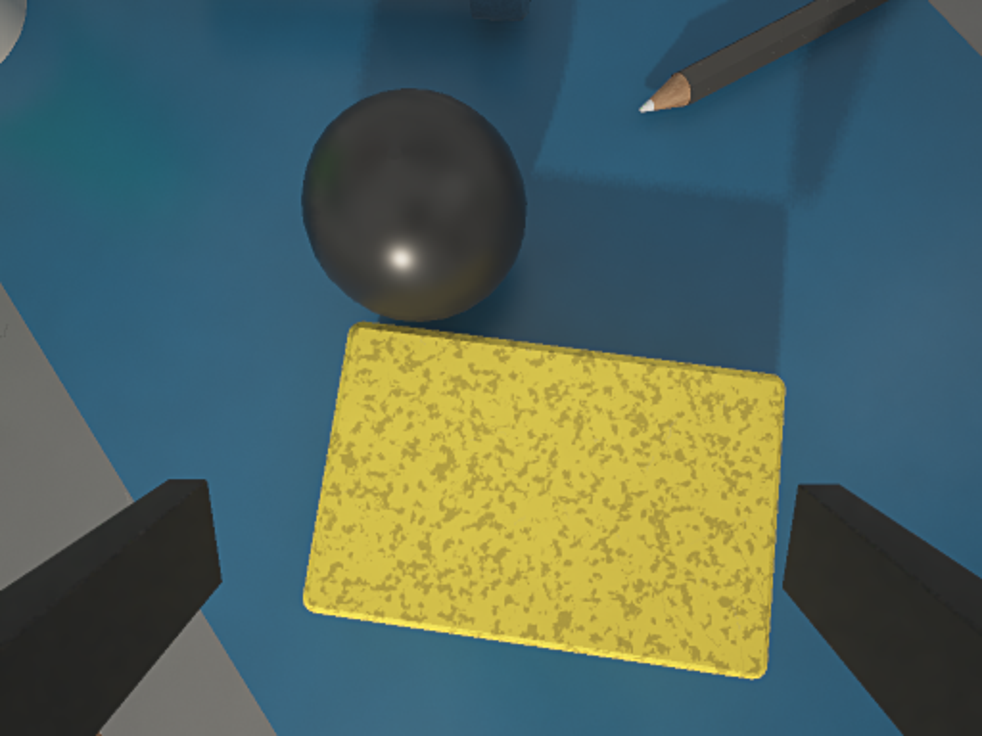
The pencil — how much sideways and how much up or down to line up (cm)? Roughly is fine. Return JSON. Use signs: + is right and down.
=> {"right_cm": 7, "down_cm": -10}
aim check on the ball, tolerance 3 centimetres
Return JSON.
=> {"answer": false}
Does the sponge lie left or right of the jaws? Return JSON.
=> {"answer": "right"}
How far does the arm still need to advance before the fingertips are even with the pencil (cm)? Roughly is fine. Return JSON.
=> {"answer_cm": 8}
